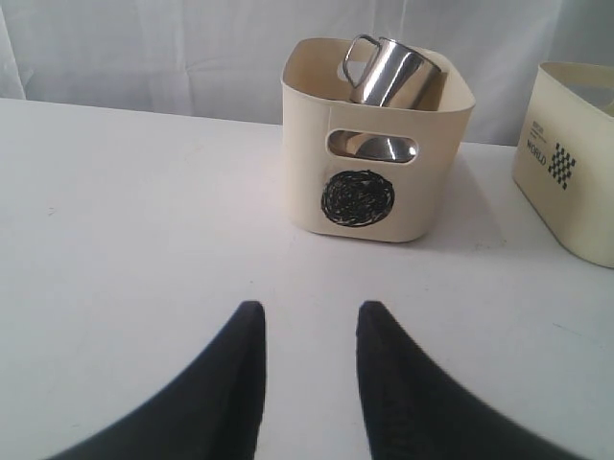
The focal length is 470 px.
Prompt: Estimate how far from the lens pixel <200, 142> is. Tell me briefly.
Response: That's 64 centimetres.

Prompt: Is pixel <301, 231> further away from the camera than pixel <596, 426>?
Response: yes

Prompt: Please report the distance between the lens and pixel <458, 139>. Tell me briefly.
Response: Depth: 42 centimetres.

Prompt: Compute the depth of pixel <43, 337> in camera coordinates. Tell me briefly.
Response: Depth: 34 centimetres.

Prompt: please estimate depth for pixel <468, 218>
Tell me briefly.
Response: That's 53 centimetres.

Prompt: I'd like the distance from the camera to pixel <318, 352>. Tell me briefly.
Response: It's about 35 centimetres away.

